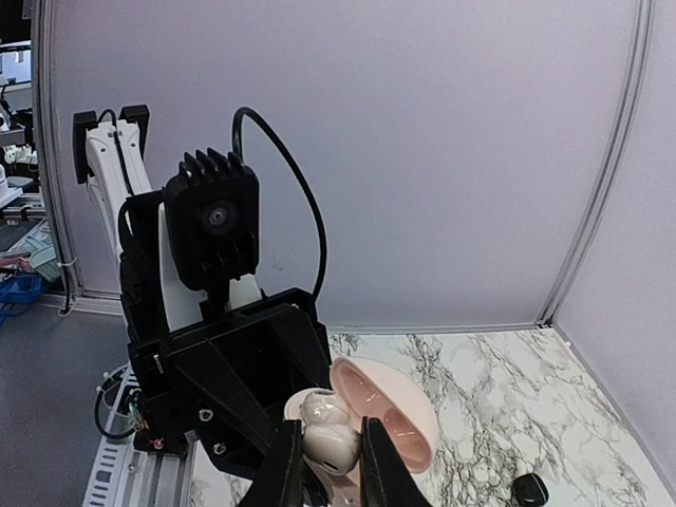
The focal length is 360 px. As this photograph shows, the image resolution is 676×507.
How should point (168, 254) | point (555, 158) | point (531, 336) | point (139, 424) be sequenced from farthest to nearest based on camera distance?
point (531, 336)
point (555, 158)
point (139, 424)
point (168, 254)

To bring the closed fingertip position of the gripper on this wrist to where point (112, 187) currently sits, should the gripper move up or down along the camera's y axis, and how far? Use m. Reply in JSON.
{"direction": "up", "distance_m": 0.115}

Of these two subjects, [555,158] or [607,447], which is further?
[555,158]

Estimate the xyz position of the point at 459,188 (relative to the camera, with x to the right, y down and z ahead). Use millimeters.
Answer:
(223, -107, 589)

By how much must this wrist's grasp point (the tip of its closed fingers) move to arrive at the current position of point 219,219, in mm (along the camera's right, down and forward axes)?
(-43, -64, 42)

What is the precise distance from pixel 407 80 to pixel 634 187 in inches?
19.61

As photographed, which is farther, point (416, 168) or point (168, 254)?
point (416, 168)

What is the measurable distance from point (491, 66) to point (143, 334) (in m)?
0.59

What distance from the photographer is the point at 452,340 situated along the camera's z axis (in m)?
0.63

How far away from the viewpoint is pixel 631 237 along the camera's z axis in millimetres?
538

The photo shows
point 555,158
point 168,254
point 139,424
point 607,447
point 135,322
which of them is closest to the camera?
point 168,254

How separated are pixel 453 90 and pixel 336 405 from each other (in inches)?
20.99

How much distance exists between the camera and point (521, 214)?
63.0cm

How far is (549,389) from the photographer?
1.753 ft

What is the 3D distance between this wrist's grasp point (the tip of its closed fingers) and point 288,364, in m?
0.06

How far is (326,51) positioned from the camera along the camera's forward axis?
0.46m

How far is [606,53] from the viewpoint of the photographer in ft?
1.58

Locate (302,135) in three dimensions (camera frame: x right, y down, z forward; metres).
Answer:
(-0.039, -0.170, 0.519)

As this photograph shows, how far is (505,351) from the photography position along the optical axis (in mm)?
620

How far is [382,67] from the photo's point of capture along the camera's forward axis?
0.48m

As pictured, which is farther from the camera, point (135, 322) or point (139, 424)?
point (139, 424)

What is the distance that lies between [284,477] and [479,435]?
0.50 metres

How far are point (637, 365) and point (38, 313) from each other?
111.4 cm

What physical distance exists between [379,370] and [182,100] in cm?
49.5

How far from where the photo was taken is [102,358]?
474 mm

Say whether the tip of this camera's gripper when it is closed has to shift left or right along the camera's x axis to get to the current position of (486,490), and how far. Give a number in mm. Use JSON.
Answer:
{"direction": "right", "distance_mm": 201}

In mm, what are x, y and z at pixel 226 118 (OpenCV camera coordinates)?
(-149, -192, 491)
